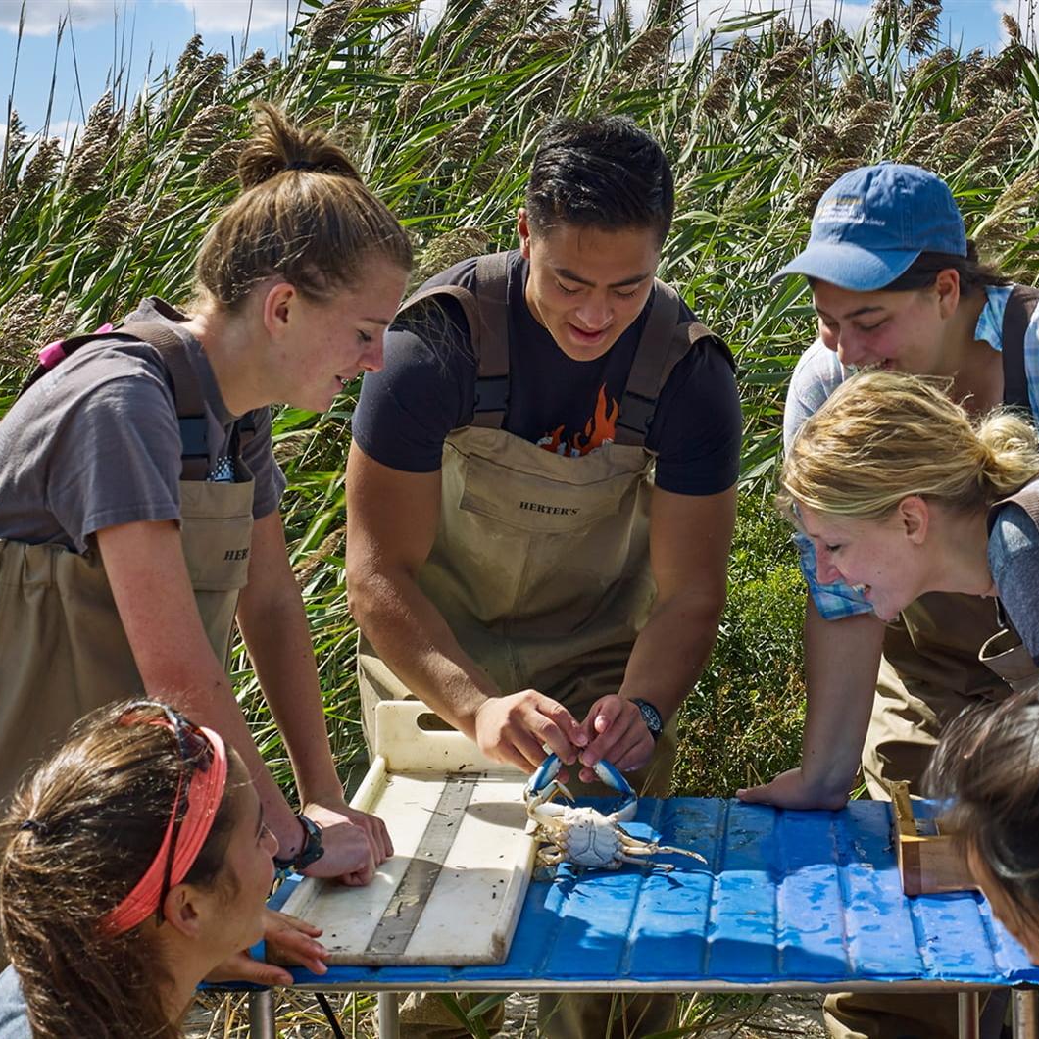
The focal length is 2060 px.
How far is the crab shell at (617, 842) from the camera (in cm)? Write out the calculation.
Edge pixels: (536, 851), (705, 858)
True size ~ 22.2 cm
Apparent size = sqrt((705 - 536)**2 + (858 - 851)**2) = 169 px
Depth = focal length * true size / apparent size = 2060 * 22.2 / 169 = 270.6 cm
